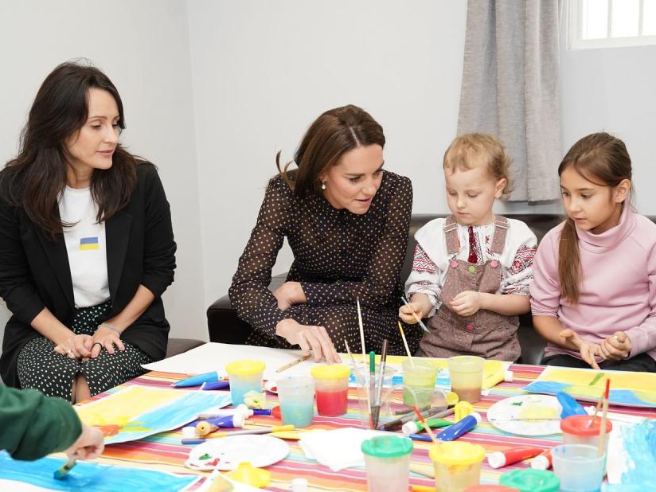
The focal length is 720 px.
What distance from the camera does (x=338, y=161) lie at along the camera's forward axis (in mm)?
2184

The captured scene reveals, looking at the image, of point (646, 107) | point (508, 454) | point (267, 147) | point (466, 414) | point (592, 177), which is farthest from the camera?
point (267, 147)

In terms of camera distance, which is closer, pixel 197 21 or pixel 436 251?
pixel 436 251

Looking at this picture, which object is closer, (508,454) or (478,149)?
(508,454)

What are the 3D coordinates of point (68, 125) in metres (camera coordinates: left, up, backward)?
(0.83, 0.39, -2.29)

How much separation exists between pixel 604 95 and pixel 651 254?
1193 mm

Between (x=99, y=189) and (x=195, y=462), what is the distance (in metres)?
1.44

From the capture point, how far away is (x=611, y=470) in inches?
42.6

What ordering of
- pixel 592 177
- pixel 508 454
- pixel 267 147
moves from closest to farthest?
pixel 508 454
pixel 592 177
pixel 267 147

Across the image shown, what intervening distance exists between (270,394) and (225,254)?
2.42 meters

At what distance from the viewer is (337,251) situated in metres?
2.37

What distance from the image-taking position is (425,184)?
11.2ft

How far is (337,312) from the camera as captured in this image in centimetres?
222

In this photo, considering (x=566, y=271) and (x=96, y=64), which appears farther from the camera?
(x=96, y=64)

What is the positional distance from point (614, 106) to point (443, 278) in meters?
1.29

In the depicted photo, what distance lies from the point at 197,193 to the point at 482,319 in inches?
82.7

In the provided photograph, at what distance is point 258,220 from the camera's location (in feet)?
7.61

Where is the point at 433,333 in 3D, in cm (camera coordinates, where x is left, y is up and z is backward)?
(-34, -28, -232)

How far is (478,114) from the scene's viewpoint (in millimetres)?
3123

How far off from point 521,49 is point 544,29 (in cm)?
12

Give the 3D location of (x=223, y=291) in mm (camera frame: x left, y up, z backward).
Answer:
(577, -252, -3942)

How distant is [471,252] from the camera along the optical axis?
231 centimetres

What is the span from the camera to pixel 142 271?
2522 millimetres
